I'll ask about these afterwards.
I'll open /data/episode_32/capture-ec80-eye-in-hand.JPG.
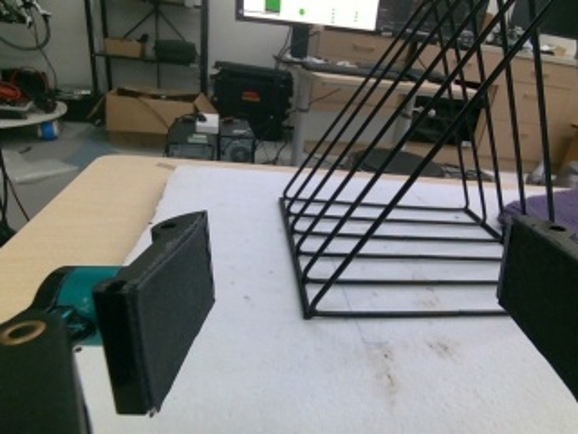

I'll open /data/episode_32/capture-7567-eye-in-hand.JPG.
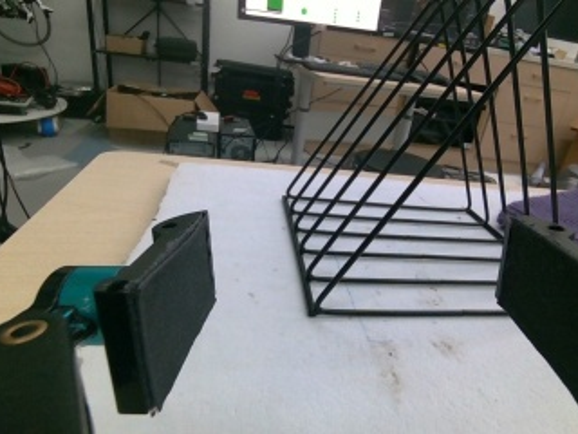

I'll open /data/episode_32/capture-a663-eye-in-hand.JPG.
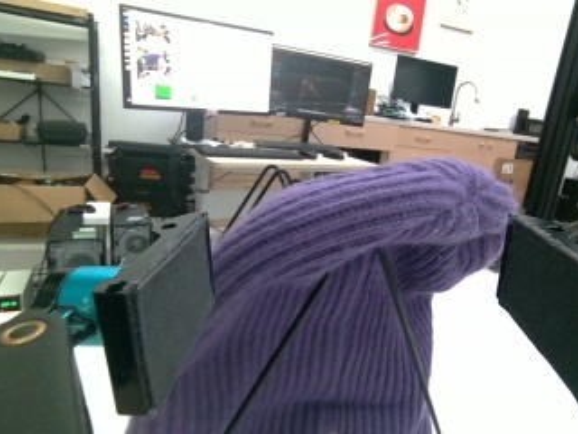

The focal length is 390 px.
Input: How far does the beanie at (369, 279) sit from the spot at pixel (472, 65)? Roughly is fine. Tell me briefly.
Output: 383 centimeters or so.
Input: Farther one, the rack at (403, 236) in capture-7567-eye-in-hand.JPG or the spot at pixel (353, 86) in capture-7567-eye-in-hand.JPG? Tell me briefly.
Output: Looks like the spot at pixel (353, 86) in capture-7567-eye-in-hand.JPG.
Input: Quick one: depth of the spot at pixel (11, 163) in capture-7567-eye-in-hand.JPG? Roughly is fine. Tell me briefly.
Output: Depth: 198 centimeters.
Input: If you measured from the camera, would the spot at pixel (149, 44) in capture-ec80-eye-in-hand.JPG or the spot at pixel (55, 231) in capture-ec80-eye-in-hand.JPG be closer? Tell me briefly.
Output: The spot at pixel (55, 231) in capture-ec80-eye-in-hand.JPG, by the look of it.
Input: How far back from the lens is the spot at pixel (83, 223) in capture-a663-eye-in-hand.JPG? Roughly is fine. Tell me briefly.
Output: Close to 147 centimeters.
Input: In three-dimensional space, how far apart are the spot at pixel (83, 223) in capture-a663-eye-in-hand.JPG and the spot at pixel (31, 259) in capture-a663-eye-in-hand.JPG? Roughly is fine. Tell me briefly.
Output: ~74 centimeters
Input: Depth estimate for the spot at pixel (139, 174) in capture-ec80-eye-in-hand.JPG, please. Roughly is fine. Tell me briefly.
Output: Maybe 43 centimeters.
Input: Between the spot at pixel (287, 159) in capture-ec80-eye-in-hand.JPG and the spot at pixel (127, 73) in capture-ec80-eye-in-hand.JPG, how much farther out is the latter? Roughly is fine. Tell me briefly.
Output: Around 42 centimeters deeper.
